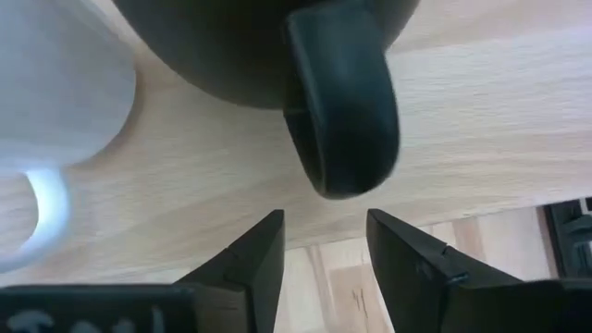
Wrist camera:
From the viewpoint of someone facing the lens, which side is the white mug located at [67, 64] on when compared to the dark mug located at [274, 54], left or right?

right

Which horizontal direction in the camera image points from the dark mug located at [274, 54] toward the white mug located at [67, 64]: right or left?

left

